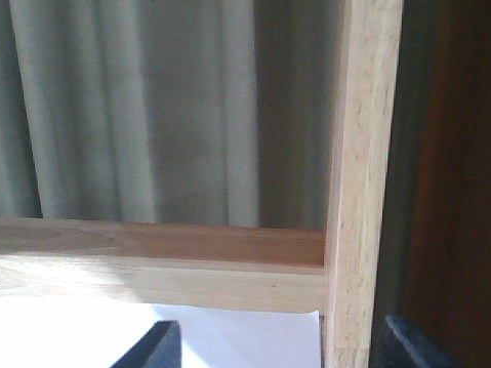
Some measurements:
For this image, determine the depth of the paper near (35, 356).
[a] 35.3cm
[b] 65.8cm
=> [a] 35.3cm
Does the end effector have to travel left to line up with the paper near (35, 356)?
[a] Yes
[b] No
=> [a] Yes
